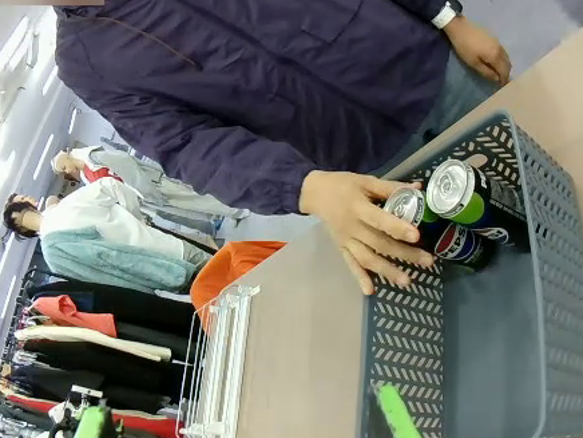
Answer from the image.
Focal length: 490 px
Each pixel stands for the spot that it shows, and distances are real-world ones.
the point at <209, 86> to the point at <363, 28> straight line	23 cm
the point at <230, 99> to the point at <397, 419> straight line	59 cm
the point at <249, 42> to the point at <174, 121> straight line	15 cm
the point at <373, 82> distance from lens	70 cm
